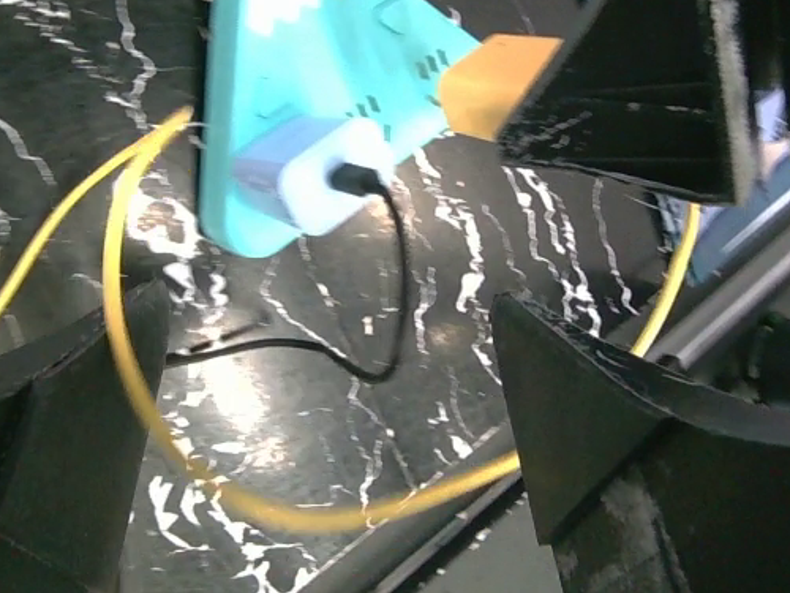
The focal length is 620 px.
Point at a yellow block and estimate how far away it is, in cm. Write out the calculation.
Position in the image: (485, 86)
Edge pixels: (453, 130), (518, 37)
Span in the image = sqrt((518 - 453)^2 + (130 - 37)^2) = 113 px
True span ≈ 4.1 cm
Distance from the camera = focal length * true span / span in the image = 620 * 4.1 / 113 = 22.5 cm
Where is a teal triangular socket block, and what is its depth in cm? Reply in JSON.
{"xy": [319, 33], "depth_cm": 23.8}
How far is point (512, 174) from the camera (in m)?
0.334
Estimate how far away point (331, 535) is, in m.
0.289
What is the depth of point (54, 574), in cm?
8.8
